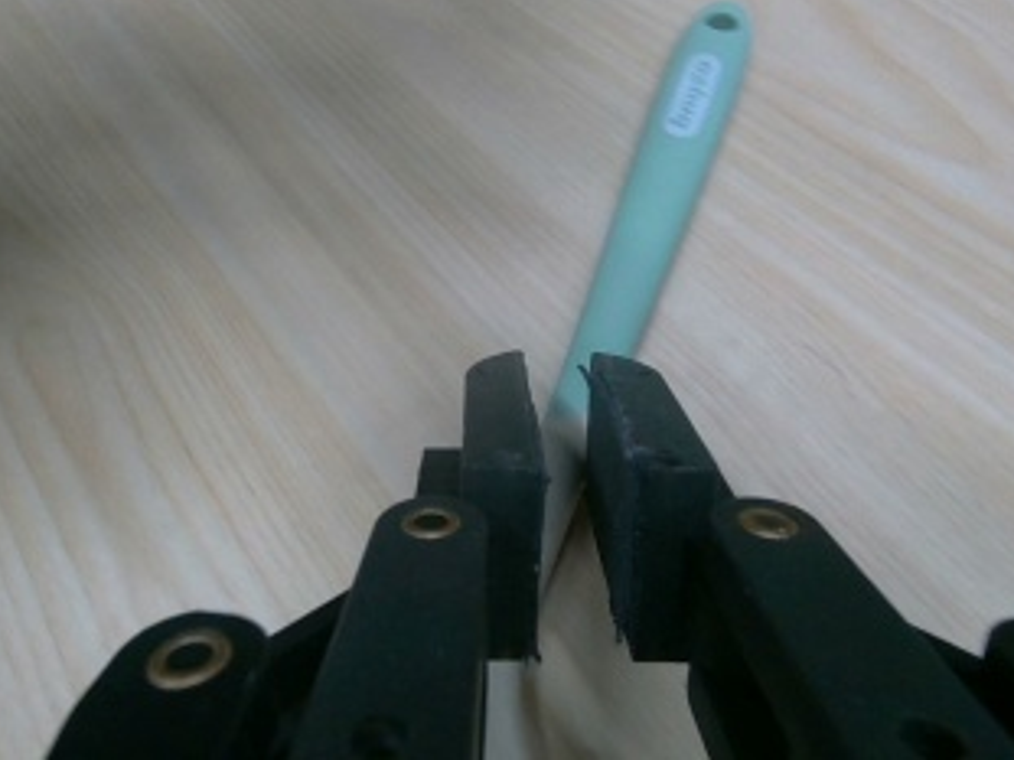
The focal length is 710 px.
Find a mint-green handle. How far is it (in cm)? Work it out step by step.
Location: (699, 86)
Endpoints: (621, 201), (686, 224)
Span in the image = sqrt((686 - 621)**2 + (224 - 201)**2) = 69 px
Actual span ~ 1.3 cm
Distance = focal length * actual span / span in the image = 710 * 1.3 / 69 = 13.4 cm
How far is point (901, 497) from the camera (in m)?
0.112
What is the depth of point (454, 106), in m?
0.153
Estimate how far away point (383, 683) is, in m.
0.051
